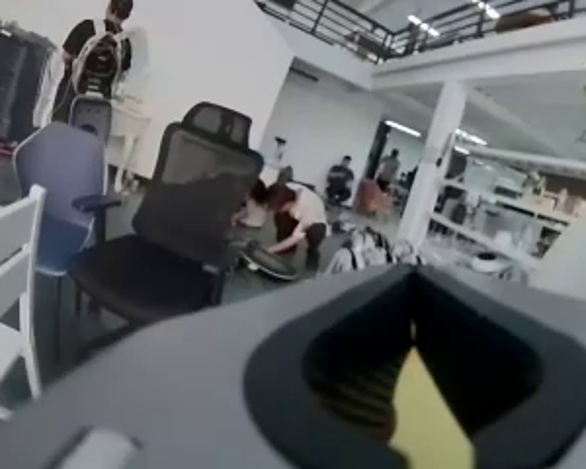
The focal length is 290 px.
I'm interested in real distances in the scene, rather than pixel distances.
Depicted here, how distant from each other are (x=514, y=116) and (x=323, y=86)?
12.599 ft

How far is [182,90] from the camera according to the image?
3.06 meters

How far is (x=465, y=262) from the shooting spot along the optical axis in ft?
9.08

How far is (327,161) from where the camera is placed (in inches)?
247.99

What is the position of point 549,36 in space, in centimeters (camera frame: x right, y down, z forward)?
(213.1, -158.1, 144.9)

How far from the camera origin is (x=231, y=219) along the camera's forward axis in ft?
4.83

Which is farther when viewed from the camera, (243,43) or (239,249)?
(243,43)

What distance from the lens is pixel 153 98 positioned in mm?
3038

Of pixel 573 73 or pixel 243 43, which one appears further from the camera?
pixel 243 43

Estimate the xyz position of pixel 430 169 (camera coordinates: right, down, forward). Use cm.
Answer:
(155.7, -69.4, 311.1)

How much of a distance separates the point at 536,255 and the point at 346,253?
5.421ft

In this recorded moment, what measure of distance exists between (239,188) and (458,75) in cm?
292.3

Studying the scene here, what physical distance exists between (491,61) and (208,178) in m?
2.93

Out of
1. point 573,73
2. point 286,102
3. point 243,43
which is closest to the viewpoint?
point 573,73

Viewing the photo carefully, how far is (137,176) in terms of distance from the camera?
11.046ft

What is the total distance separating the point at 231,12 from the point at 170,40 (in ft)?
2.37

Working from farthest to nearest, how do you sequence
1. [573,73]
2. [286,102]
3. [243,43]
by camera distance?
[286,102] > [243,43] > [573,73]

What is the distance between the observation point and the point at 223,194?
1468 millimetres

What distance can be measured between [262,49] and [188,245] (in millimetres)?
2615

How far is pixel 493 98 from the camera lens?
3418mm

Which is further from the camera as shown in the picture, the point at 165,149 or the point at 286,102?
the point at 286,102

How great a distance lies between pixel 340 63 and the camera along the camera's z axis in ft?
14.73

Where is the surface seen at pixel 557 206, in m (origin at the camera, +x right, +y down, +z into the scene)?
(2.073, -0.059, 1.785)
